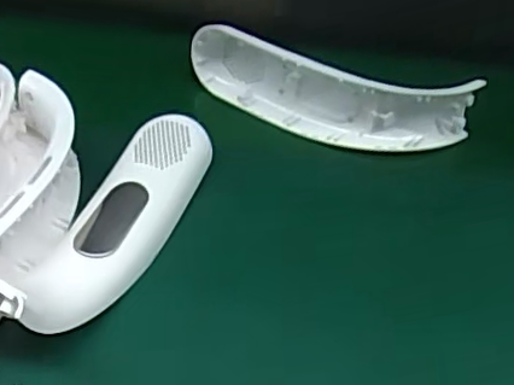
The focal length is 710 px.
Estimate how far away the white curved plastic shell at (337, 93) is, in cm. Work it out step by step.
Opposite edges: (192, 67), (466, 125)
Real size: about 18.8 cm
Apparent size = sqrt((466 - 192)^2 + (125 - 67)^2) = 280 px
Distance = focal length * real size / apparent size = 710 * 18.8 / 280 = 47.7 cm
